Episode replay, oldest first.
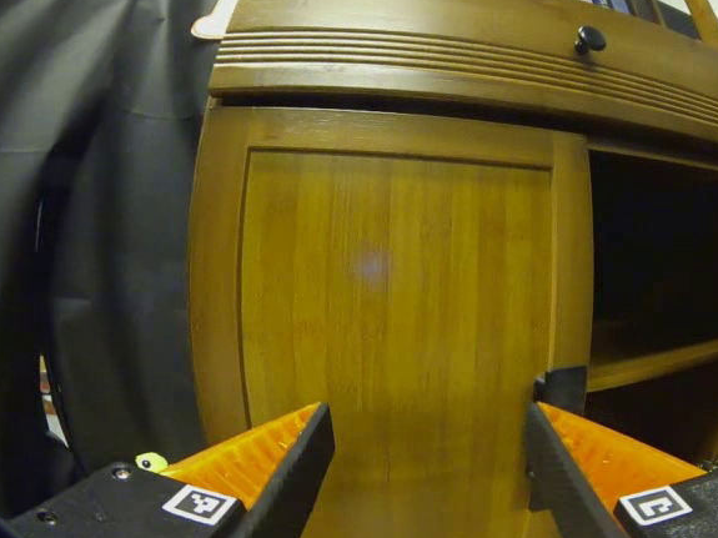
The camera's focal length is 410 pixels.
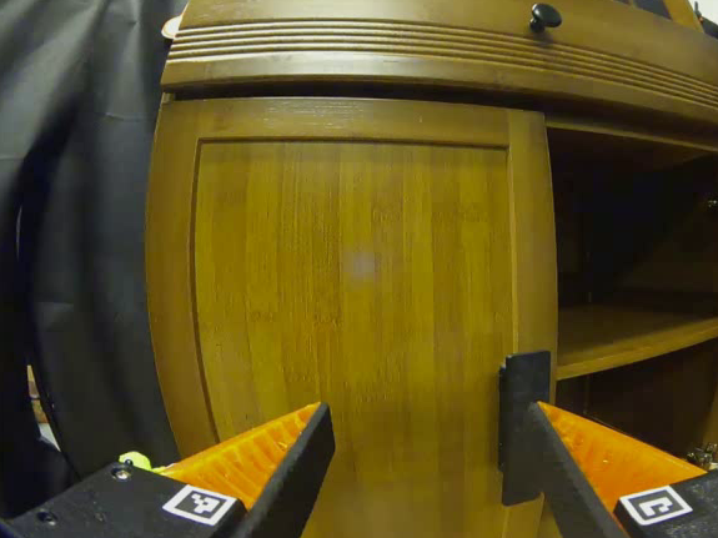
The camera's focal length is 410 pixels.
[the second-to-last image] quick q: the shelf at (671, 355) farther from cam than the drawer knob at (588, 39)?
yes
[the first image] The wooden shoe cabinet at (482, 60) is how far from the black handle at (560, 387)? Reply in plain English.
The segment joining the black handle at (560, 387) and the wooden shoe cabinet at (482, 60) has a length of 10.2 in.
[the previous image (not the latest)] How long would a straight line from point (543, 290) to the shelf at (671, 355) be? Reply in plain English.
In the real scene, point (543, 290) and the shelf at (671, 355) are separated by 7.6 in, point to point.
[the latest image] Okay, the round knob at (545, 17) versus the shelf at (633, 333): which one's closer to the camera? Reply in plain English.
Of the round knob at (545, 17) and the shelf at (633, 333), the lower depth value goes to the round knob.
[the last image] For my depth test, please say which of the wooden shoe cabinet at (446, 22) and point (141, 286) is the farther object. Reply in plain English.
Of the wooden shoe cabinet at (446, 22) and point (141, 286), the one farther from the camera is point (141, 286).
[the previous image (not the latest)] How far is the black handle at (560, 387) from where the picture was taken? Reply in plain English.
The camera is separated from the black handle at (560, 387) by 9.1 in.
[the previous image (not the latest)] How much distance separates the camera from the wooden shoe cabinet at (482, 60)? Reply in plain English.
Along the camera's viewing axis, the wooden shoe cabinet at (482, 60) is 8.9 in out.
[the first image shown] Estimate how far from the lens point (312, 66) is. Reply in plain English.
Point (312, 66) lies at roughly 8.9 in from the camera.
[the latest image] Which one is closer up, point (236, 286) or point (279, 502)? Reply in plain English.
Between point (236, 286) and point (279, 502), the lens is nearest to point (279, 502).
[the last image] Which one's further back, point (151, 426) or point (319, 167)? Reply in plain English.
Between point (151, 426) and point (319, 167), the object deeper in the scene is point (151, 426).
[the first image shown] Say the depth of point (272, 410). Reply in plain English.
Point (272, 410) appears at a camera distance of 9.2 in.
